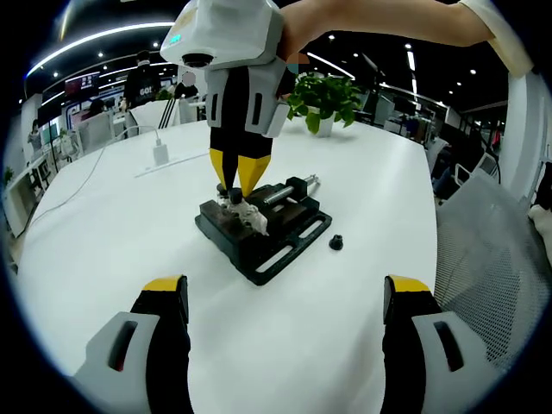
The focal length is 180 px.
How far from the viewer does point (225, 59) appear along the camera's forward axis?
0.318 feet

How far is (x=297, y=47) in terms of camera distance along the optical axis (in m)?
0.11

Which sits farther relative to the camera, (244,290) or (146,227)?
(146,227)

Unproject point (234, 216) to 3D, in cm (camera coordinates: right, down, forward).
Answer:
(-5.1, 1.7, 18.6)

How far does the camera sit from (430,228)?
0.877 feet

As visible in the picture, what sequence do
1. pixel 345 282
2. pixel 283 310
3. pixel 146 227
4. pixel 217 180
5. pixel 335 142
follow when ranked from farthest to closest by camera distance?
pixel 335 142
pixel 217 180
pixel 146 227
pixel 345 282
pixel 283 310

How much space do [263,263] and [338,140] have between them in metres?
0.70

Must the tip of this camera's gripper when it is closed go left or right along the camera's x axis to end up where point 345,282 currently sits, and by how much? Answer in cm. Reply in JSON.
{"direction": "right", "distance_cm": 6.5}

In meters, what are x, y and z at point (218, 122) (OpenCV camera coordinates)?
(-0.061, -0.074, 0.153)

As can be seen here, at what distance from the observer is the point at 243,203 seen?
0.640 ft

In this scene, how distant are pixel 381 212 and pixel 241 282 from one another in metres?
0.27

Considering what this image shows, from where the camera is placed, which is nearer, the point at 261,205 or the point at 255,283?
the point at 255,283

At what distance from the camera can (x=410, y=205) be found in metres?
0.33

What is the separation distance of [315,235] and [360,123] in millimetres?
1767

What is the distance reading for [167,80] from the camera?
143.74 inches

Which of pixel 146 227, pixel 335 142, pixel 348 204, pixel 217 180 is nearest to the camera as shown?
pixel 146 227

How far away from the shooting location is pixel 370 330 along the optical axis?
0.417ft

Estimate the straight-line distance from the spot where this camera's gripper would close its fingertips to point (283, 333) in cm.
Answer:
5.8

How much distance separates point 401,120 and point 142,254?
5.19 meters

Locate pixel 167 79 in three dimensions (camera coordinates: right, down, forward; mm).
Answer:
(-3363, -3520, 3641)

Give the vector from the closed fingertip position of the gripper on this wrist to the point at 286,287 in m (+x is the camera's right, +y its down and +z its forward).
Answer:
(0.000, 0.029, 0.054)

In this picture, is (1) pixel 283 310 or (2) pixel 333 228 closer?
(1) pixel 283 310

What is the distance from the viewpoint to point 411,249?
0.22m

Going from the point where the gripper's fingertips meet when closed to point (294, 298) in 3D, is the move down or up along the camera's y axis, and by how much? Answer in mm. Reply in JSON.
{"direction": "down", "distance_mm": 37}

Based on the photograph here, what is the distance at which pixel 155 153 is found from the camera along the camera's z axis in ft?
1.17

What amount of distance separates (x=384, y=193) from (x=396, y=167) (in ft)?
0.86

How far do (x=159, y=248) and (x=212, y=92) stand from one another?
19.1cm
